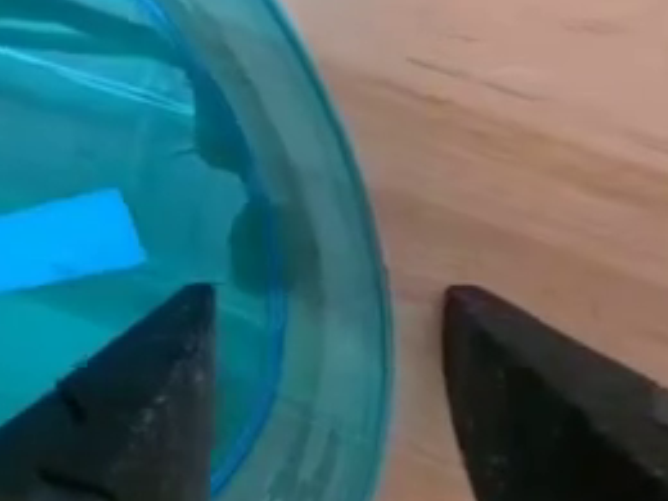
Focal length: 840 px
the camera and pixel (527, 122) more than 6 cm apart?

Yes.

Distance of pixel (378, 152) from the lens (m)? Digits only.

0.099

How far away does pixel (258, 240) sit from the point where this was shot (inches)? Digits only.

4.3

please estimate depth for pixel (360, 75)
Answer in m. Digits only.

0.095

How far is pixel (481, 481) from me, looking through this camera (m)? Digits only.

0.103

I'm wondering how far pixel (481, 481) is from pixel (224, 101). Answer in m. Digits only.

0.055

